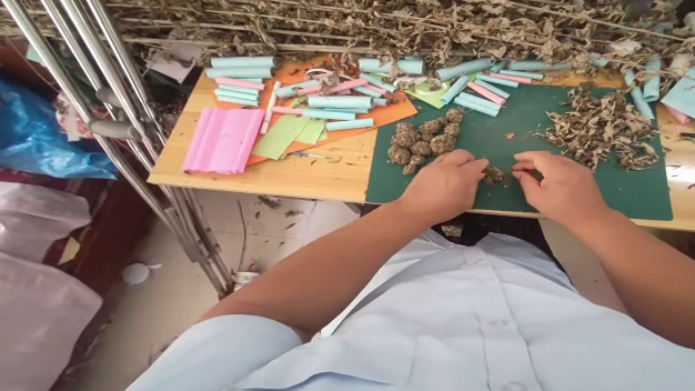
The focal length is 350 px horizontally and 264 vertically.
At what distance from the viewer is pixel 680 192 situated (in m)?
0.44

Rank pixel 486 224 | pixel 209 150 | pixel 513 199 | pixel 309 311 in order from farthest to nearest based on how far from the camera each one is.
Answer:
pixel 486 224 > pixel 209 150 > pixel 513 199 > pixel 309 311

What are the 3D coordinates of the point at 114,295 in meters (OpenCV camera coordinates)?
(-0.737, 0.430, 1.341)

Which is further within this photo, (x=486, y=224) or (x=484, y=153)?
(x=486, y=224)

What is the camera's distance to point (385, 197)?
1.693 ft

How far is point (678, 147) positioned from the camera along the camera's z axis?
45.8 cm

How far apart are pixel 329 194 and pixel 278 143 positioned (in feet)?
0.46

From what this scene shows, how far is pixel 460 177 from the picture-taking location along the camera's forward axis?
420mm

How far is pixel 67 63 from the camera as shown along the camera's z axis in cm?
73.1

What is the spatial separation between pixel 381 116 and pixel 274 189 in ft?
0.73

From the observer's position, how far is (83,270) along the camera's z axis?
1.18 metres

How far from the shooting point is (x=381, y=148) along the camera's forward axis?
21.73 inches

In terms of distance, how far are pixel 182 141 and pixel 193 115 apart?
0.06m

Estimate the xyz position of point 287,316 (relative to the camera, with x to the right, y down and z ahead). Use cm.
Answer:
(-5.6, 15.9, 37.4)

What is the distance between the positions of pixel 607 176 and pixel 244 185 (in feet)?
1.80

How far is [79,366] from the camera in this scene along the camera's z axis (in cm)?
128.3

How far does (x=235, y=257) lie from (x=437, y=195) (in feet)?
3.47

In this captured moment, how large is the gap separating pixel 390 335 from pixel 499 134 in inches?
16.62

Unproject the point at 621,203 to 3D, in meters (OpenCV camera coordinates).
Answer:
(0.401, 0.016, 0.449)

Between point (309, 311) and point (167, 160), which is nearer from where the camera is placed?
point (309, 311)

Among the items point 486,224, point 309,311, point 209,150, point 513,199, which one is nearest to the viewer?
point 309,311

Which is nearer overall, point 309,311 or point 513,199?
point 309,311

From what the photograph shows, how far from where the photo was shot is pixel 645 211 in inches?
17.20
